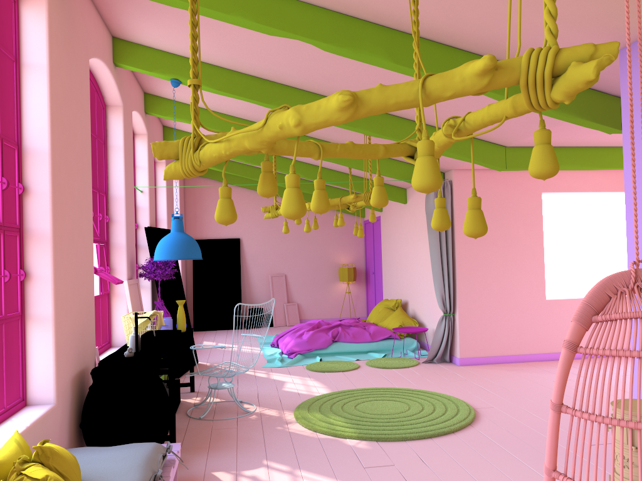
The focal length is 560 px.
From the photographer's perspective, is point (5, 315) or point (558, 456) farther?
point (558, 456)

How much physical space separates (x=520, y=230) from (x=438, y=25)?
5.02 meters

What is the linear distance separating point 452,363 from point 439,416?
118 inches

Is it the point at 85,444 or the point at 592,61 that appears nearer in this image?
the point at 592,61

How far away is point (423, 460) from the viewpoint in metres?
4.54

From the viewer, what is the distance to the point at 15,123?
12.6 feet

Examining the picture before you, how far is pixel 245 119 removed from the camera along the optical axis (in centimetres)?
821

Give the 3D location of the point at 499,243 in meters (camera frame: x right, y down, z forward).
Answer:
(2.70, -0.04, 8.39)

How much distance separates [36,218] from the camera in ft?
12.8

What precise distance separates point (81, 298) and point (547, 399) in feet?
16.4

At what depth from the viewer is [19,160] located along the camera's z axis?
12.7 feet

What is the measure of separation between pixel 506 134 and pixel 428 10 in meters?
2.62

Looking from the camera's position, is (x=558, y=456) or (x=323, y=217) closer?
(x=558, y=456)

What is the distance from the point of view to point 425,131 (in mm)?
1833

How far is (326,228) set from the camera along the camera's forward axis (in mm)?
14116

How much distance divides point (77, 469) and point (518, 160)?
568cm

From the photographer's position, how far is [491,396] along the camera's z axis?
6.48m

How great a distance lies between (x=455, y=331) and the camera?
8384 millimetres

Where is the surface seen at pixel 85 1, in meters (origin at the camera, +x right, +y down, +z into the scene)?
(-2.09, -2.18, 4.94)

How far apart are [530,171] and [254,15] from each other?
117 inches

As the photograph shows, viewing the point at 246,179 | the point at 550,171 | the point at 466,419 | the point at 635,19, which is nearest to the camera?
the point at 550,171

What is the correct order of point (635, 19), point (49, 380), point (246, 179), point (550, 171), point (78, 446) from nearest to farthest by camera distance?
point (550, 171)
point (635, 19)
point (49, 380)
point (78, 446)
point (246, 179)

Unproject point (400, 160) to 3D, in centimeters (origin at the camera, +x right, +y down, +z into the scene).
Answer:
(122, -133, 847)
